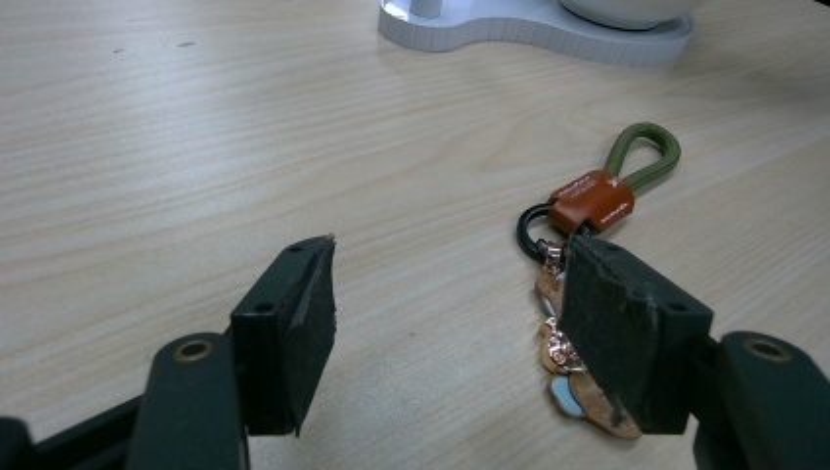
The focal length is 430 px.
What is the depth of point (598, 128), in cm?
23.0
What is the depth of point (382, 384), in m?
0.12
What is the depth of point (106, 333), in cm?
12.1
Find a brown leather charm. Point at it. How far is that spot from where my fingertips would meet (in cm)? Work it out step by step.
Where the fingertips would meet: at (451, 263), depth ≈ 11.4 cm
Brown leather charm: at (592, 200), depth ≈ 16.9 cm
Forward = object depth - fingertip depth = 16.9 - 11.4 = 5.5 cm
Right of the fingertips ≈ 6.1 cm
Down from the fingertips ≈ -2.1 cm
Straight-line distance = sqrt(forward^2 + right^2 + down^2) = sqrt(5.5^2 + 6.1^2 + (-2.1)^2) = 8.5 cm
